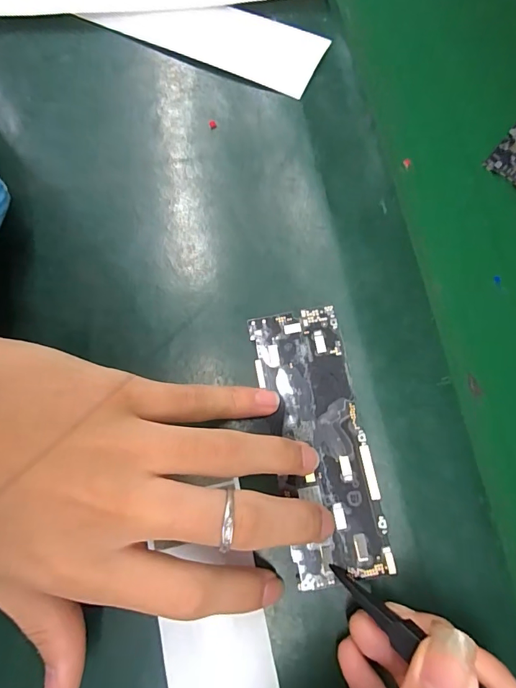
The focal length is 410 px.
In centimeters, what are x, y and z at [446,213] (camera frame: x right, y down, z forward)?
(10.7, -7.4, 23.2)

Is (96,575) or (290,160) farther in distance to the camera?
(290,160)

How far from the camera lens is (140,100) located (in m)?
0.24

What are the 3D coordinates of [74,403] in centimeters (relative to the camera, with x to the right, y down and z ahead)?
(-6.6, 2.1, 14.8)

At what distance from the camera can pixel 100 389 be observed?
15.6cm

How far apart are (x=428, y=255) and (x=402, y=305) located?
35 millimetres

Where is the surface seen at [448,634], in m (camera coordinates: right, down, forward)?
(0.063, 0.097, 0.143)

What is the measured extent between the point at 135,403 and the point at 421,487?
135 mm

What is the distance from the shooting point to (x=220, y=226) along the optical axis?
23.0cm

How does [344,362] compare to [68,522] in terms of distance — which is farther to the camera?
[344,362]

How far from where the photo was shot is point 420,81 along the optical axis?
0.27 meters

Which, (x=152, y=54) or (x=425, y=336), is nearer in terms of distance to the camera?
(x=425, y=336)

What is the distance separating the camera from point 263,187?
234 millimetres

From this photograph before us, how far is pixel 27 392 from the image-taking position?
14.2cm

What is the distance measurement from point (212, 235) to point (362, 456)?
0.456 feet

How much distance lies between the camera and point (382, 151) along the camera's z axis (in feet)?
0.78

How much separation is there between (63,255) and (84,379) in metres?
0.10

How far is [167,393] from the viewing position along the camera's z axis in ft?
0.57

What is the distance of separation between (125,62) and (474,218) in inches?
9.14

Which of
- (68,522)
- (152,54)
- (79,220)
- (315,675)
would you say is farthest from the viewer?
(152,54)

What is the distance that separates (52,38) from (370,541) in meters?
0.34

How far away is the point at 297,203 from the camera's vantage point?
230mm

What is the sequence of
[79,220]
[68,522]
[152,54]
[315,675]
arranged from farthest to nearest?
[152,54] > [79,220] > [315,675] > [68,522]
